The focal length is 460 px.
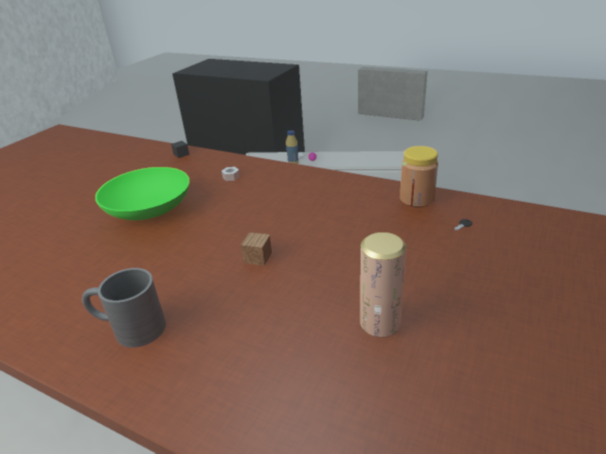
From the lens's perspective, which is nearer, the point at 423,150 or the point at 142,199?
the point at 423,150

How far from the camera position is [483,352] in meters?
0.570

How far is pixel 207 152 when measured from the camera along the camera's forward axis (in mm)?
1136

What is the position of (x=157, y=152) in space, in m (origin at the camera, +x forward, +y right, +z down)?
(1.156, -0.363, -0.185)

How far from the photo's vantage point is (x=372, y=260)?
533 mm

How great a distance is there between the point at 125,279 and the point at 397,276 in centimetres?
36.2

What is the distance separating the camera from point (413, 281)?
2.261ft

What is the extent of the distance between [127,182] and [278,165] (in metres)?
0.325

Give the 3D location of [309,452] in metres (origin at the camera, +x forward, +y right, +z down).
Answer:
(0.476, 0.006, 0.232)

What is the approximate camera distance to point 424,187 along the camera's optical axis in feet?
2.731

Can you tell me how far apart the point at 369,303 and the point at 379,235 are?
85 mm

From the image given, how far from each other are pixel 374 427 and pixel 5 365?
18.99 inches

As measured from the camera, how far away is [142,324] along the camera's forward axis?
1.962 ft

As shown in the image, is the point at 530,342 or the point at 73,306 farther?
the point at 73,306

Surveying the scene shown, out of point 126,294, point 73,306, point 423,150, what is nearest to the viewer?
point 126,294

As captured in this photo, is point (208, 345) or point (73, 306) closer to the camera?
point (208, 345)

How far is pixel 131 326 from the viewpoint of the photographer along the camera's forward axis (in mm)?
593

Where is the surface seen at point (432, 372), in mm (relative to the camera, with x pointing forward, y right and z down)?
(550, 154, 173)

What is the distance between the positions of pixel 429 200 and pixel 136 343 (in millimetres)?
550

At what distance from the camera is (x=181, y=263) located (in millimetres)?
763

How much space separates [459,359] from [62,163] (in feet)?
3.349

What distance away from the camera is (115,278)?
0.619m

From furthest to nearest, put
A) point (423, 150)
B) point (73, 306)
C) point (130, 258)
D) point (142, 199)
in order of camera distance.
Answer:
point (142, 199) > point (423, 150) > point (130, 258) > point (73, 306)
